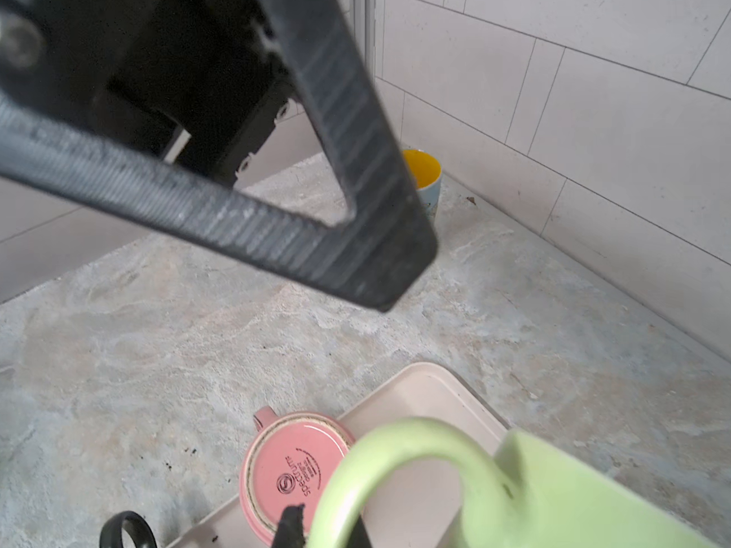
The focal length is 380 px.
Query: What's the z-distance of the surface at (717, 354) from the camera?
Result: Maybe 46.6 cm.
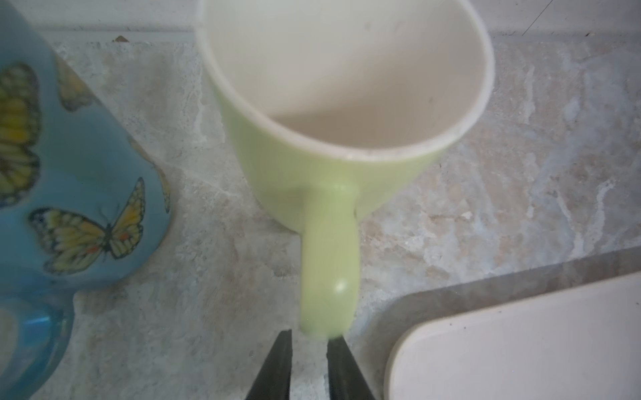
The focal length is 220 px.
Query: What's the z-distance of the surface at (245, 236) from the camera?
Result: Maybe 14.5 cm.
